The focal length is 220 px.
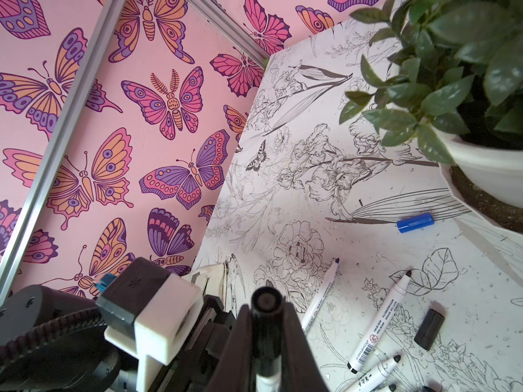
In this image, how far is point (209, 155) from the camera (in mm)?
700

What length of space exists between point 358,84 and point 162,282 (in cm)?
40.3

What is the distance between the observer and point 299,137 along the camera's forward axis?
0.455 metres

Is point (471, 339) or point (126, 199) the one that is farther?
point (126, 199)

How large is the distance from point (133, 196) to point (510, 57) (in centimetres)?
69.9

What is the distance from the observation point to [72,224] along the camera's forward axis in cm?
56.1

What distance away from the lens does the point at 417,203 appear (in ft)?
0.845

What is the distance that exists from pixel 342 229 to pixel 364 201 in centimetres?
4.9

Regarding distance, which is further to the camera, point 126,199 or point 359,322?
point 126,199

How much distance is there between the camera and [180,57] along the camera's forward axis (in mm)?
601

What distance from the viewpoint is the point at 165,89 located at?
59.8 cm

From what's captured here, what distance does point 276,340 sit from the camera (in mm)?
85

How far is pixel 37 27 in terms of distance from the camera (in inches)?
17.90

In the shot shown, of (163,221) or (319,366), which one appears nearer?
(319,366)

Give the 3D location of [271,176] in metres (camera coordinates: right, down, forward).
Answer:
(0.023, -0.041, 0.489)

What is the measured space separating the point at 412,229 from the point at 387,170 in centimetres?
8.3

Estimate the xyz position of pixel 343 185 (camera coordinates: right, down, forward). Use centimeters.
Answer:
(12.8, -1.6, 34.2)

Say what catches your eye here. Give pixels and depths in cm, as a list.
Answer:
- blue cap (414, 222): 24.4 cm
- blue-tipped pen (321, 295): 30.8 cm
- black cap (266, 300): 8.8 cm
